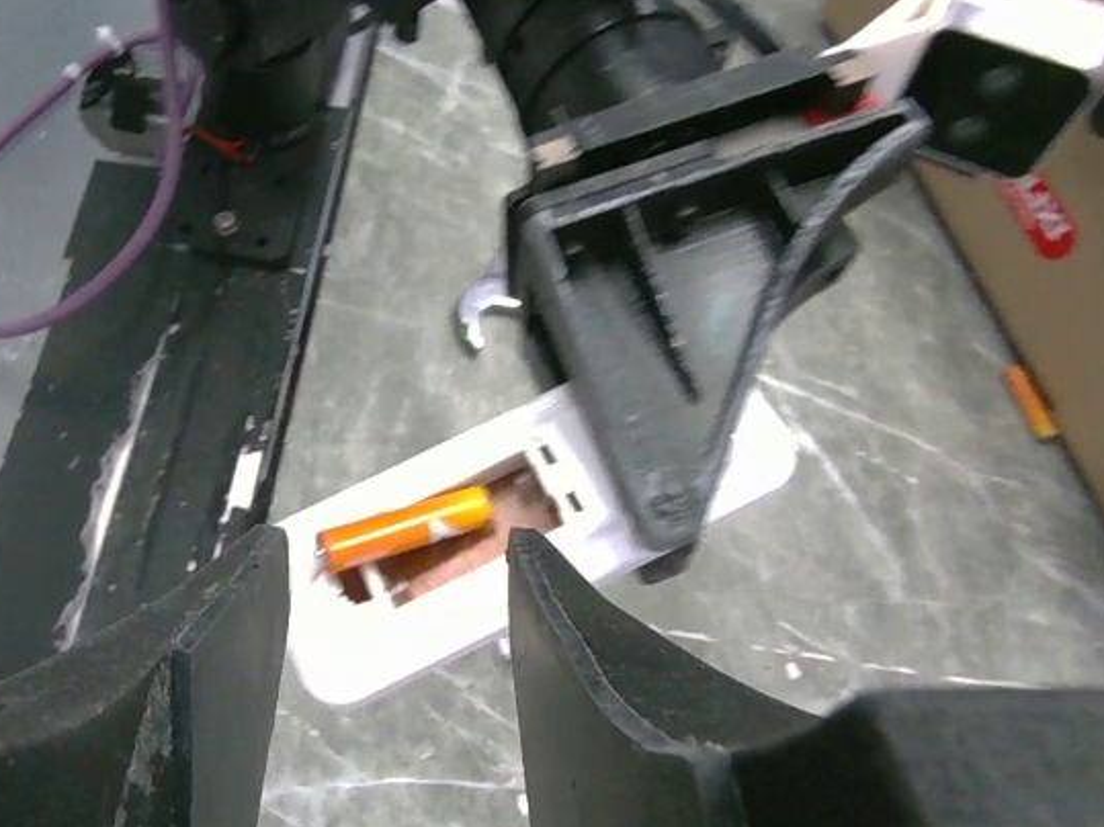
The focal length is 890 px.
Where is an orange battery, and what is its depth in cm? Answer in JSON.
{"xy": [451, 514], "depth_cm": 21.1}
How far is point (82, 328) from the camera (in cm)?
44.4
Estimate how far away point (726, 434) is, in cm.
20.3
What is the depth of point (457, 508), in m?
0.21
